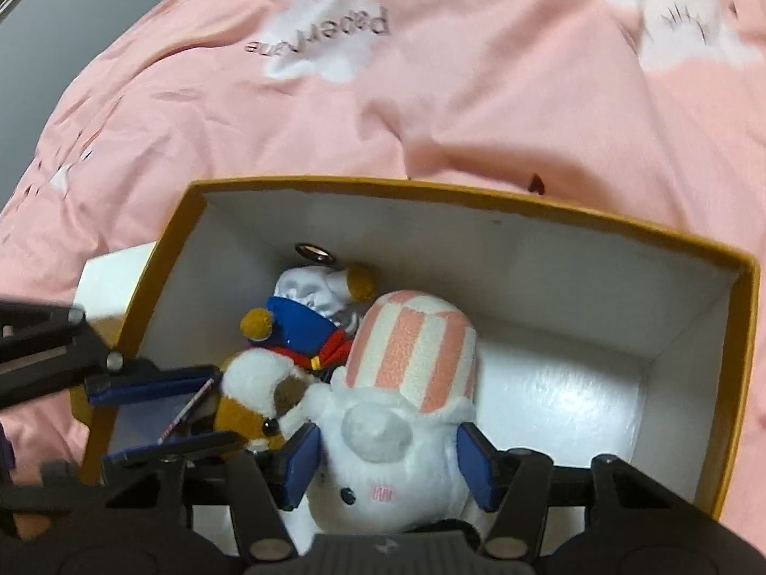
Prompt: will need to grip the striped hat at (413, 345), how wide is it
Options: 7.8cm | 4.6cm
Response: 4.6cm

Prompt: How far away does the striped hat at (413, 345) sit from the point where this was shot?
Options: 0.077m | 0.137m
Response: 0.137m

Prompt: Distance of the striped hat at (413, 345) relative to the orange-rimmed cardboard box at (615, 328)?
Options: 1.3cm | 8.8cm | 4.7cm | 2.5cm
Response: 8.8cm

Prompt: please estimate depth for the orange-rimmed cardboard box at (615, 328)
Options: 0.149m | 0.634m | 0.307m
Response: 0.149m

